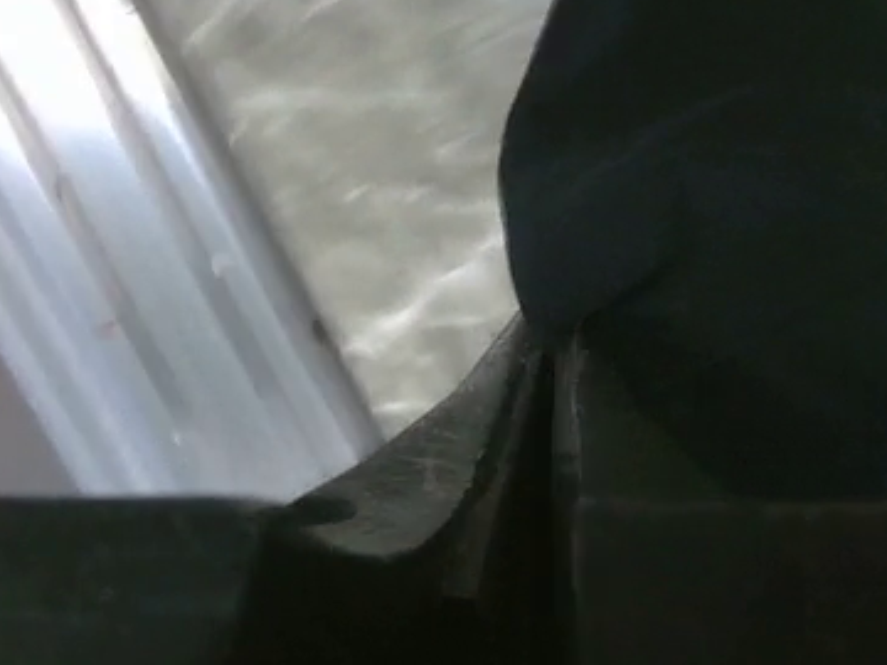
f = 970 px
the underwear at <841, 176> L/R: Right.
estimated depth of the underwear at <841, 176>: 206mm.
